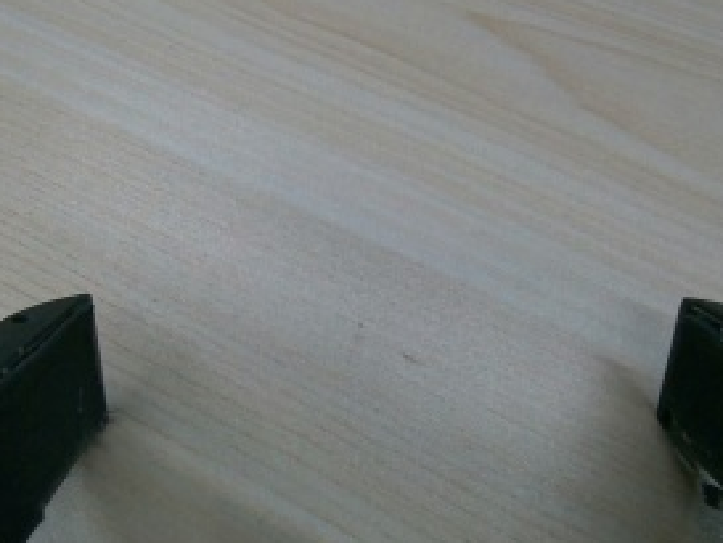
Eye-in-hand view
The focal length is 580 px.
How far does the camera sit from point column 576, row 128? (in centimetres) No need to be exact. 13
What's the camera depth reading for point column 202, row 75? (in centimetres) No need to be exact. 13
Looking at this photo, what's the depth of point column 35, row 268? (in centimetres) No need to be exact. 11
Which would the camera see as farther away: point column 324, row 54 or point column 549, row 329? point column 324, row 54
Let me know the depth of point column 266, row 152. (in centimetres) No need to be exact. 13
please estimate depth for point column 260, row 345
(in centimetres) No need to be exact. 10
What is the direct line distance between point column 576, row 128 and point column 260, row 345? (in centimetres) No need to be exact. 9
